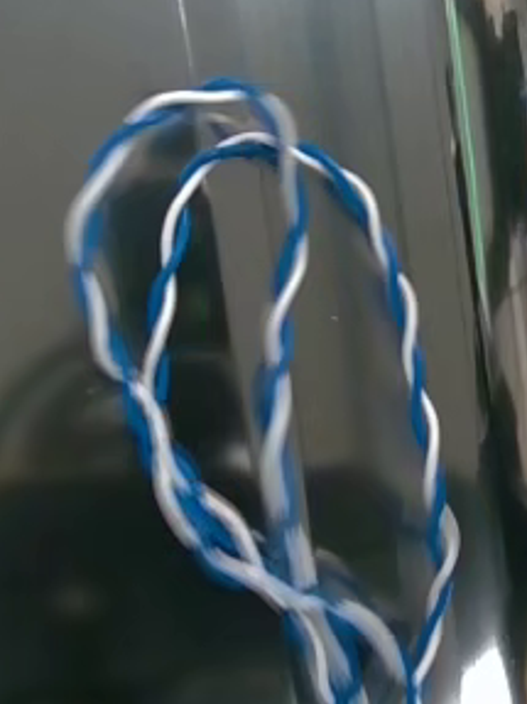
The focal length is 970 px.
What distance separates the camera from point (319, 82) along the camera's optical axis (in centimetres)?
11.0

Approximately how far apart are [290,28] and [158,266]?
0.030m

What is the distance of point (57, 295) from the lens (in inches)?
4.34

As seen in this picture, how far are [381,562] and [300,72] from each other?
0.058 m

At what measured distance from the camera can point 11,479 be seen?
0.112 metres

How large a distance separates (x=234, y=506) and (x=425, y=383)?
0.027 metres

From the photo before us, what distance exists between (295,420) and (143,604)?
28 millimetres

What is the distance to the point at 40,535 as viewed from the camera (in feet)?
0.371

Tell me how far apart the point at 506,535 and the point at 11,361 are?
6.2 centimetres

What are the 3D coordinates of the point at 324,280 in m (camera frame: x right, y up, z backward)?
(0.007, 0.008, -0.112)

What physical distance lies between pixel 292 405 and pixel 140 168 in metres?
0.032

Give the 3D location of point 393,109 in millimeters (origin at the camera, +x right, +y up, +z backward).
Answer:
(15, 27, -110)

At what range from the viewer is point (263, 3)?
10.8 cm

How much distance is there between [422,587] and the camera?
0.383 feet

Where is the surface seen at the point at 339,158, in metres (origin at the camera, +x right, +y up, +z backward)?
(0.009, 0.022, -0.111)

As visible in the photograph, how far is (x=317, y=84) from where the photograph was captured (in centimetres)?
11.0

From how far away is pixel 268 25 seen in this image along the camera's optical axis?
108mm

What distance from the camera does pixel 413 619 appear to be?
0.384 feet
